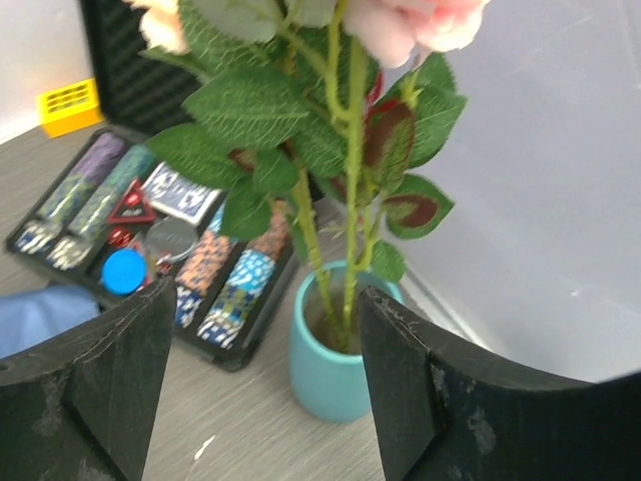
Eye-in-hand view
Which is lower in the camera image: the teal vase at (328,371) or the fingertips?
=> In the camera image, the teal vase at (328,371) appears lower than the fingertips.
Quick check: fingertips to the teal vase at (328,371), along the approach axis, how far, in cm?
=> I'd say 3.5 cm.
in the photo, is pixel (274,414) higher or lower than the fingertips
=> In the photo, pixel (274,414) appears lower than the fingertips.
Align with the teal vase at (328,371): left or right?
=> Should be right.
